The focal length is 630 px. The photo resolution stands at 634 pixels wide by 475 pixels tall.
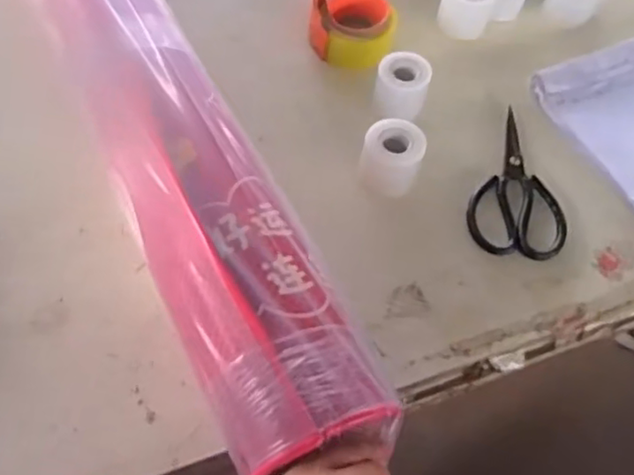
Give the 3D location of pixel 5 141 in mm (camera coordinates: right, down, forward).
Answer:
(-416, -127, 777)

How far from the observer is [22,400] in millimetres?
601

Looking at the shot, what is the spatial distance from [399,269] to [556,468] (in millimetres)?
1376

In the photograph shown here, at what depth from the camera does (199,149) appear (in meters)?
0.595

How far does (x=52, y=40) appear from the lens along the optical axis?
2.503ft

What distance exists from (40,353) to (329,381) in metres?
0.333

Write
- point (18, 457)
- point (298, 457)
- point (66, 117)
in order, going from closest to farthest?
point (298, 457) → point (18, 457) → point (66, 117)

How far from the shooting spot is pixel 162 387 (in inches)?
24.81

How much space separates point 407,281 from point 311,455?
0.274 metres

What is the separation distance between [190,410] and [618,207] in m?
0.533

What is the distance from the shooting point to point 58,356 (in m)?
0.636

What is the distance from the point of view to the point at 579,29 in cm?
94.0

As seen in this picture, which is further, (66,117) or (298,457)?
(66,117)

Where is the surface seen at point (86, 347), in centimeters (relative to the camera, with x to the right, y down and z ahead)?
(-25.0, 11.8, 64.6)

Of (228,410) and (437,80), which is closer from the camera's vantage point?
(228,410)

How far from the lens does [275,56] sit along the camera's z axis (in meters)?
0.865

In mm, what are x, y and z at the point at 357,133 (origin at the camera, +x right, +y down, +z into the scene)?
(44, -130, 795)

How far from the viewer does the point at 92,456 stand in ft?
1.917

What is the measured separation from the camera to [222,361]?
52.0 cm

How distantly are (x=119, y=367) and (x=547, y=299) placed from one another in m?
0.459

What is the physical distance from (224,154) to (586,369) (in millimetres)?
1478

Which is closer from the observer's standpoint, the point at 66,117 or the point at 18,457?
the point at 18,457

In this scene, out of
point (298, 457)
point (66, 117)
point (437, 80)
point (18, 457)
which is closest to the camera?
point (298, 457)
